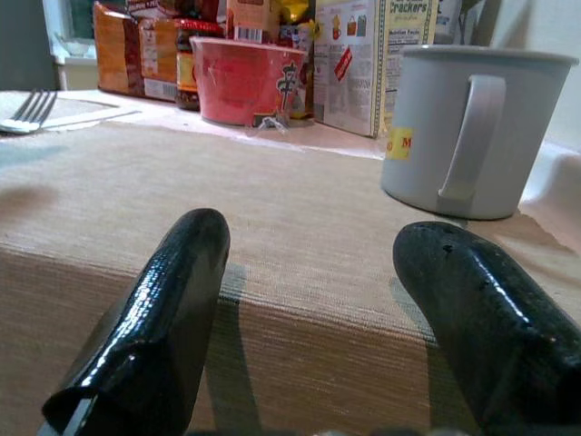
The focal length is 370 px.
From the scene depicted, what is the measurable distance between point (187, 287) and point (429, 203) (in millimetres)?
157

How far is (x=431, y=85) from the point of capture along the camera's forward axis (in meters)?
0.178

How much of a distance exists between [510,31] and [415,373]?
16.02 inches

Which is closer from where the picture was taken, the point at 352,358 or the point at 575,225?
the point at 352,358

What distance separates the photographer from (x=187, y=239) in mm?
78

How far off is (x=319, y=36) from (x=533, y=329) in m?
0.476

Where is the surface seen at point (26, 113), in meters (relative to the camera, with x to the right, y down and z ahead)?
(-0.239, -0.091, 0.331)

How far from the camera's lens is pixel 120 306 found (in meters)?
0.061

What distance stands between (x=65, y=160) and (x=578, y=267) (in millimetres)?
266

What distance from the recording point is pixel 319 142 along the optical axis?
14.28 inches

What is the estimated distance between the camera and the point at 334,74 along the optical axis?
45.4 centimetres

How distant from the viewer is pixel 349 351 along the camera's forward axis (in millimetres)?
99

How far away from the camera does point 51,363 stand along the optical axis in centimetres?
13.4

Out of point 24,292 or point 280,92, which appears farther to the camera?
point 280,92

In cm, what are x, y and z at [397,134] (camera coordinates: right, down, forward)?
(6.0, -4.4, 20.4)

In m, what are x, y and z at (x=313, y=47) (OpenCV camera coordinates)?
(0.032, -0.228, 0.501)

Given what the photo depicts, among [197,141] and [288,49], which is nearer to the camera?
[197,141]

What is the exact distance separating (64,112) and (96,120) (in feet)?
0.156

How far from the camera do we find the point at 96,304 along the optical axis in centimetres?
11.7

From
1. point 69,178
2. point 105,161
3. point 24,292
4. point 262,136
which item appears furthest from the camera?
point 262,136

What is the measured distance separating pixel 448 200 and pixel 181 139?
0.218 metres

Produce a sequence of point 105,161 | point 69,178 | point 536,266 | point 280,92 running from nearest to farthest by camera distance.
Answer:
1. point 536,266
2. point 69,178
3. point 105,161
4. point 280,92

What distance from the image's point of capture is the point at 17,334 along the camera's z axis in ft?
0.434
